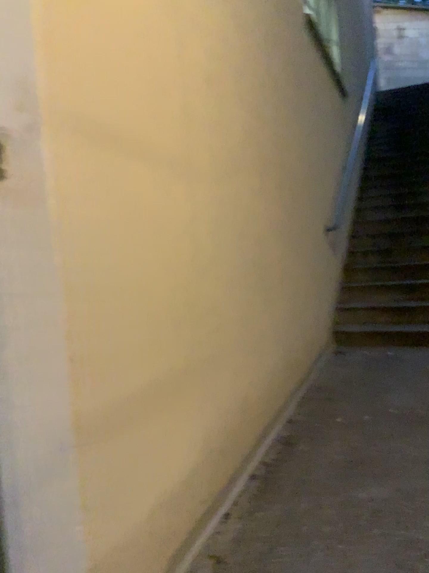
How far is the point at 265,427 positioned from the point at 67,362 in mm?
1466

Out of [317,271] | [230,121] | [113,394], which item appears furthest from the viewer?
[317,271]

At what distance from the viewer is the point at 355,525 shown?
5.14ft

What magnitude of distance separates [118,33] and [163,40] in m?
0.27

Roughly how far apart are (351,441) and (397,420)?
1.10 feet

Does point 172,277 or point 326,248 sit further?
point 326,248

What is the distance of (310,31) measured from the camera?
4027 mm

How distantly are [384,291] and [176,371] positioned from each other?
148 inches

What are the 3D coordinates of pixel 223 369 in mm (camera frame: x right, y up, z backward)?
(38, -340, -1839)

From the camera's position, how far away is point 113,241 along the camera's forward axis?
121 cm

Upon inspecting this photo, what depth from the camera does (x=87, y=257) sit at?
3.66 feet

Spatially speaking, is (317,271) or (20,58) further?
(317,271)

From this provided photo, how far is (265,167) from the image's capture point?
2.49 m

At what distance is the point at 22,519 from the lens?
1.10 meters

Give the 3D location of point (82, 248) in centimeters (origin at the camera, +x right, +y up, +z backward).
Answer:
(-30, 7, -110)

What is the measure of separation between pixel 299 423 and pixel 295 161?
64.2 inches

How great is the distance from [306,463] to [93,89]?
1.64 m

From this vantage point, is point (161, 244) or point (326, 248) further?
point (326, 248)

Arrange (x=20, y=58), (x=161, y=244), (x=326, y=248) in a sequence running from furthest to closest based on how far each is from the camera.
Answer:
(x=326, y=248)
(x=161, y=244)
(x=20, y=58)

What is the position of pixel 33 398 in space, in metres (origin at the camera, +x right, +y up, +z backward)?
(-0.41, -0.27, -1.10)

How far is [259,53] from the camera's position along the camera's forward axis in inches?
98.5

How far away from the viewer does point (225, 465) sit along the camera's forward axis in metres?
1.82

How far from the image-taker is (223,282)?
1.89 meters
